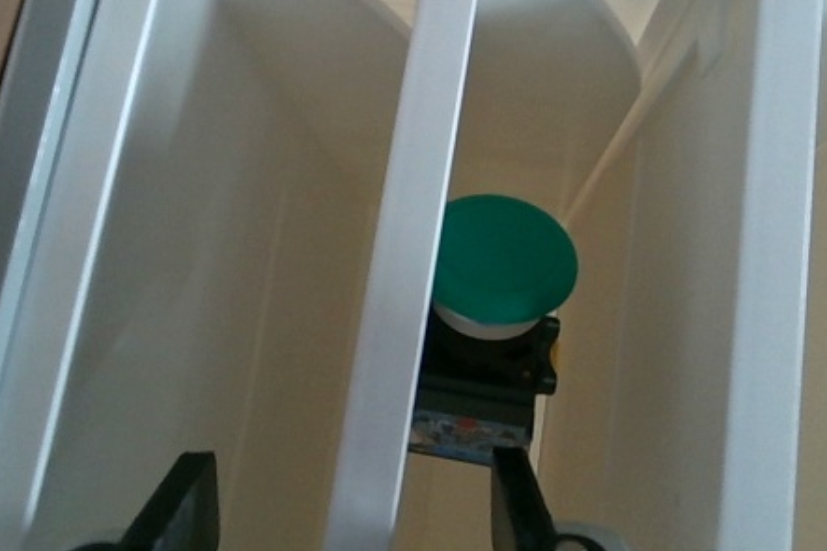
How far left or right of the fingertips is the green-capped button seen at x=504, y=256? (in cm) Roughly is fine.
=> right: 3 cm
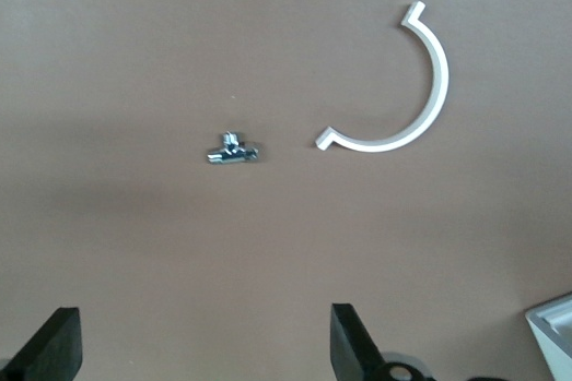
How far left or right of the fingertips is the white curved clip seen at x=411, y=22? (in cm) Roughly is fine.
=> right: 20 cm
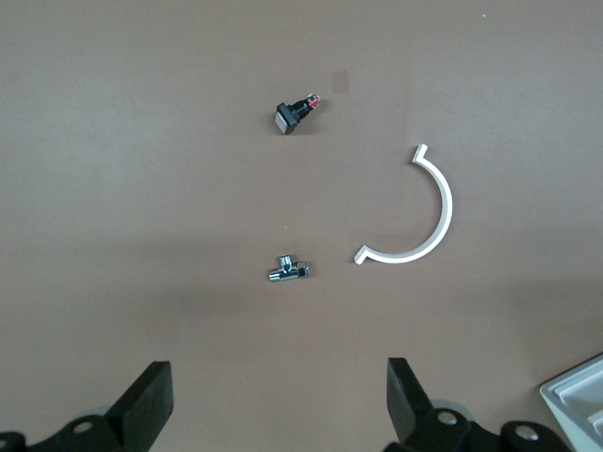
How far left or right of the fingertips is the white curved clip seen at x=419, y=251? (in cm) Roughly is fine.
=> right: 18 cm
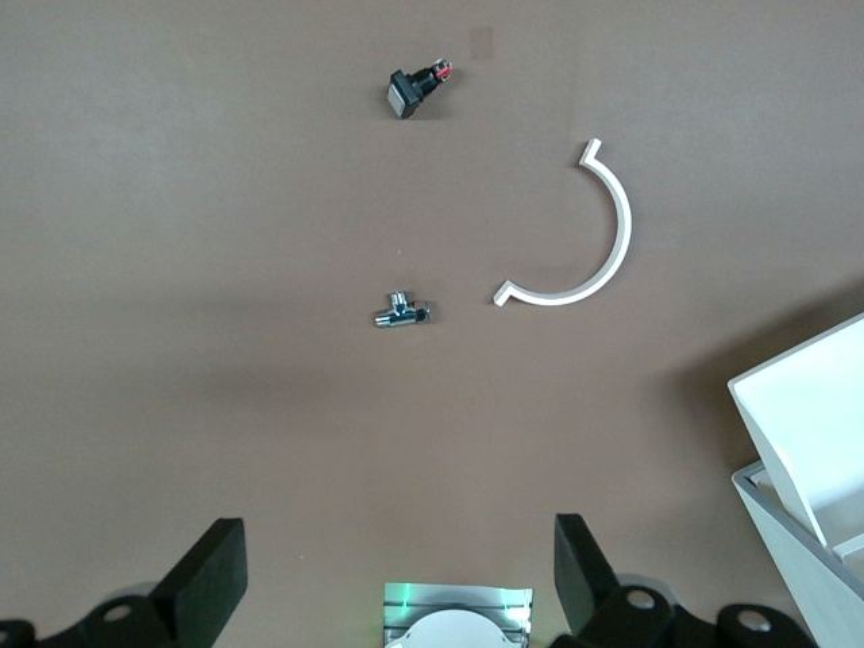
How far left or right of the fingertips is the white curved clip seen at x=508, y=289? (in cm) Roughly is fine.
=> right: 9 cm
